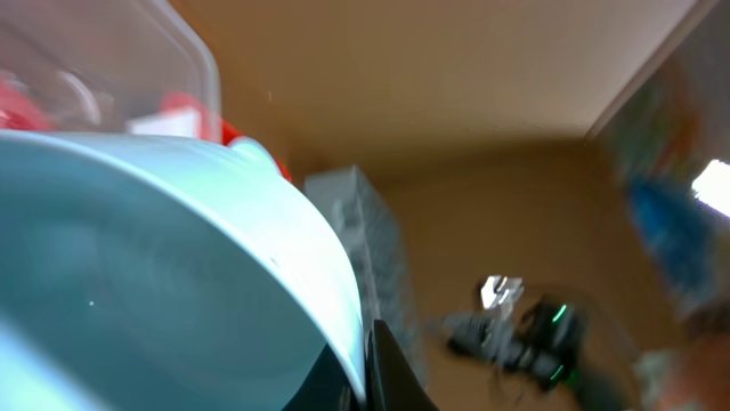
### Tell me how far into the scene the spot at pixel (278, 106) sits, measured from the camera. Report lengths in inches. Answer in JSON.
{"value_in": 26.7}

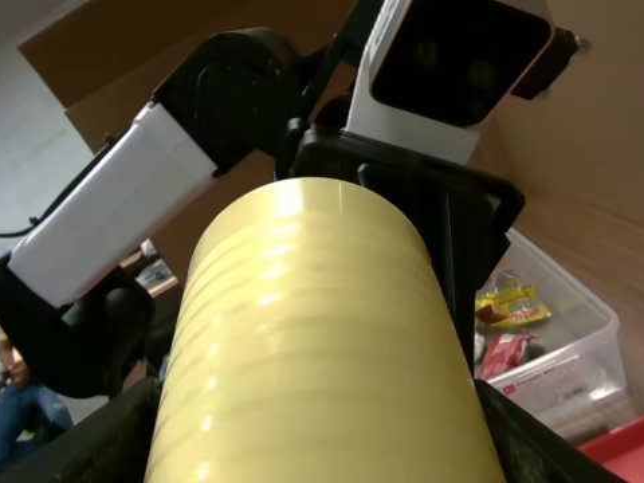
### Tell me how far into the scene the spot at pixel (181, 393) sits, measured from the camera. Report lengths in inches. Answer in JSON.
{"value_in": 2.9}

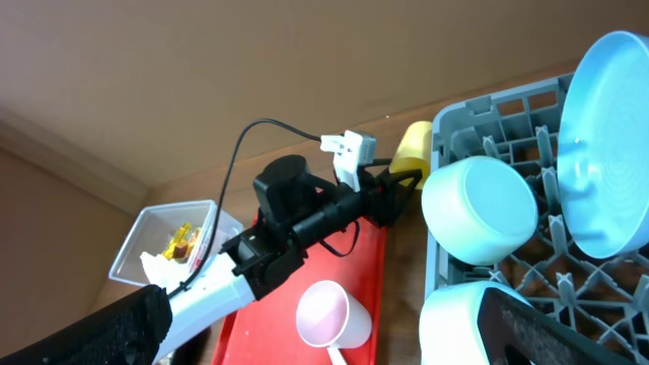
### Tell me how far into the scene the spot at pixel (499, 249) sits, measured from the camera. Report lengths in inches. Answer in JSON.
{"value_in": 12.4}

